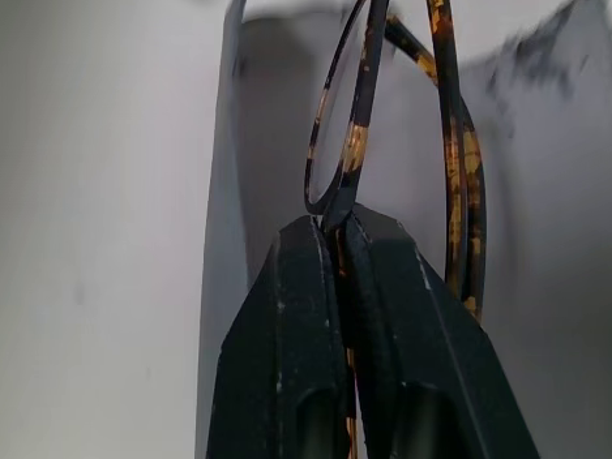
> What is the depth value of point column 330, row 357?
0.062 m
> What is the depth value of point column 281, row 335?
0.064 m
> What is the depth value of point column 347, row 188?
0.089 m
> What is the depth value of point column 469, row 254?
0.105 m
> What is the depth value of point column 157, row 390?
0.135 m
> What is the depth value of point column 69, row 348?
0.138 m
